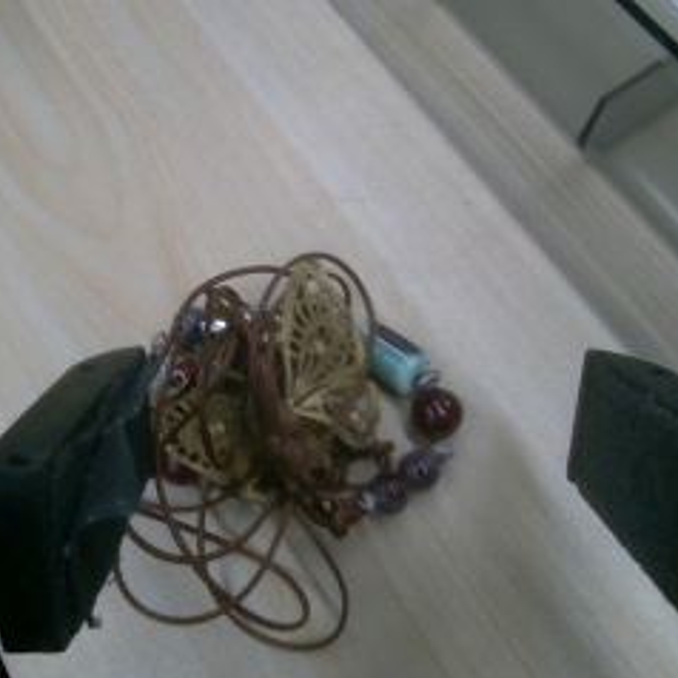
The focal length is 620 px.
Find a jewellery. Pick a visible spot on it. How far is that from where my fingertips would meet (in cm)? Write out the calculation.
Where the fingertips would meet: pixel (352, 377), depth ≈ 11.2 cm
Jewellery: pixel (266, 397), depth ≈ 11.7 cm
Ahead = object depth − fingertip depth = 11.7 − 11.2 = 0.5 cm
Right of the fingertips ≈ -1.6 cm
Down from the fingertips ≈ 0.4 cm
Distance = √(ahead² + right² + down²) = √(0.5² + (-1.6)² + 0.4²) = 1.7 cm
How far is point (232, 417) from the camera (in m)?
0.120
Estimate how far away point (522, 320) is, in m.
0.131
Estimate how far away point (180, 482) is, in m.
0.123
